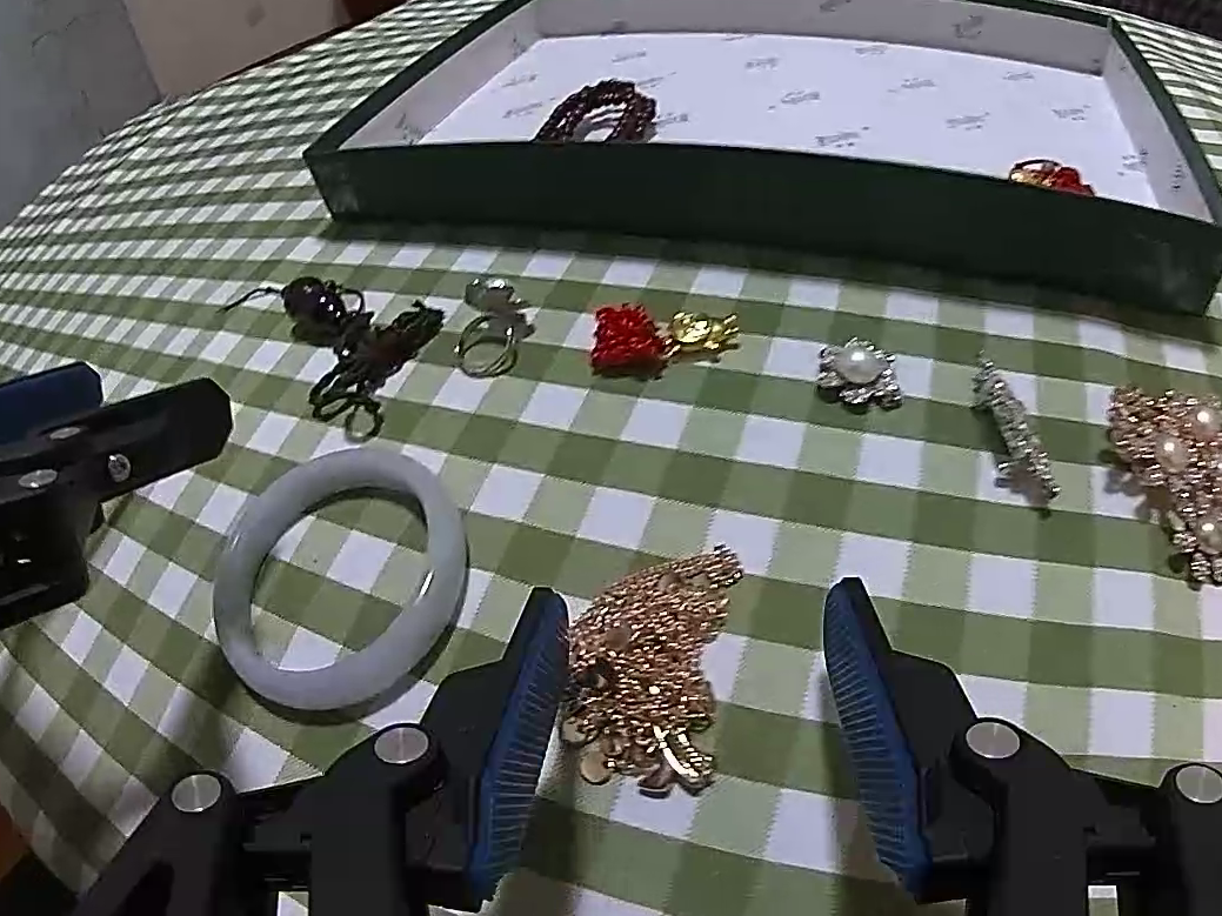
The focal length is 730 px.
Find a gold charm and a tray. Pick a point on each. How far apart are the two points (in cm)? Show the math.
Gold charm: pixel (690, 332), depth ~ 19.7 cm
Tray: pixel (867, 113), depth ~ 28.2 cm
Difference across the image ~ 13.1 cm
Depth difference = 28.2 - 19.7 = 8.5 cm
Distance = sqrt(difference across the image**2 + depth difference**2) = sqrt(13.1**2 + 8.5**2) = 15.6 cm
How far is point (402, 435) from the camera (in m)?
0.188
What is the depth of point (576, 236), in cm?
24.1
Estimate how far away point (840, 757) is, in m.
0.124
